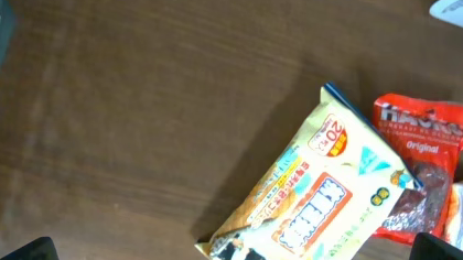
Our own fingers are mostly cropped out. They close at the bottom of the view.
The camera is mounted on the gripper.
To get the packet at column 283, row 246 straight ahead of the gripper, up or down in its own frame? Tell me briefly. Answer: Move the gripper down.
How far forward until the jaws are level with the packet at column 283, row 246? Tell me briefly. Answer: 190 millimetres along the approach axis.
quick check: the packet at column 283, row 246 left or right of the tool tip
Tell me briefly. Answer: I'm going with right.
